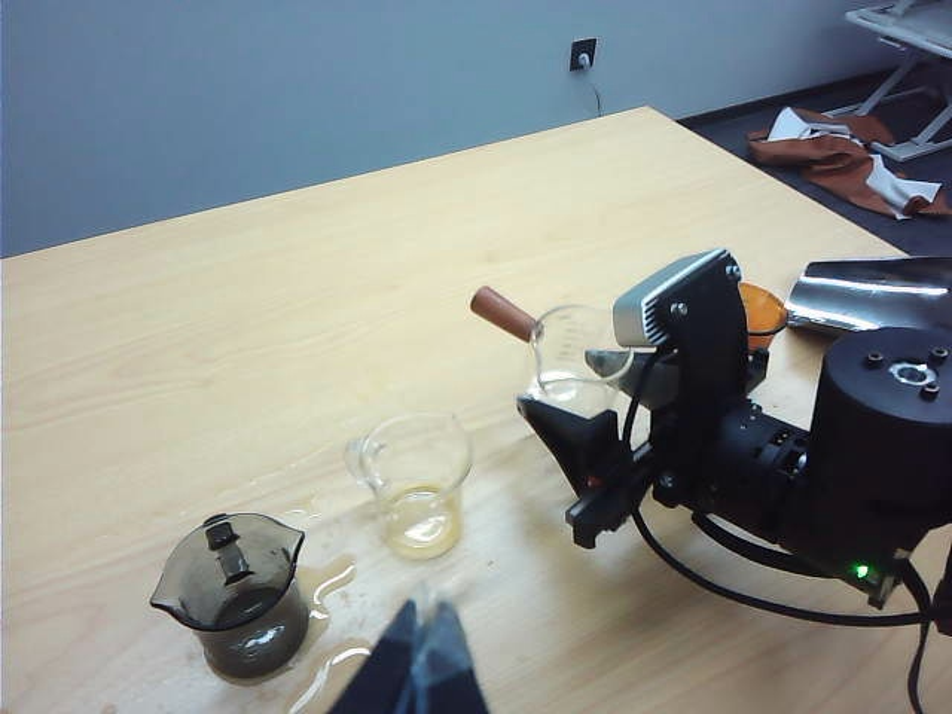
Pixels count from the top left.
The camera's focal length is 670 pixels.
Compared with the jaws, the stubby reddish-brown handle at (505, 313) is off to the right.
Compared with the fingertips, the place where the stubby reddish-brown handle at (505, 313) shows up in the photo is higher.
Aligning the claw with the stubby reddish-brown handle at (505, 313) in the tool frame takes 2 cm to the right and 9 cm down.
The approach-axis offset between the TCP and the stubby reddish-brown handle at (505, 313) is 31 cm.
